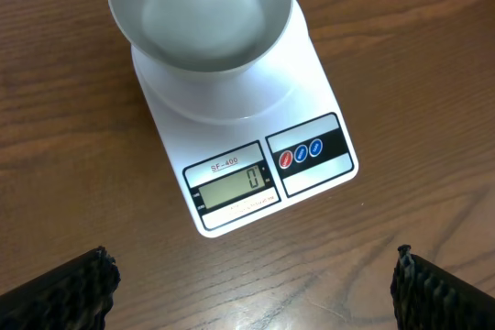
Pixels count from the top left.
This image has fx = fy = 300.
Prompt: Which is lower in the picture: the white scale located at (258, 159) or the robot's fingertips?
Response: The robot's fingertips

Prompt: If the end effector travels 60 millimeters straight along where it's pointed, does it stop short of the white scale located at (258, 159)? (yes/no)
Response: Yes

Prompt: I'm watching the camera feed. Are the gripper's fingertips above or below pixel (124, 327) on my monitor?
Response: Above

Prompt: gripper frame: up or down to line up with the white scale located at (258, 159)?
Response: Down

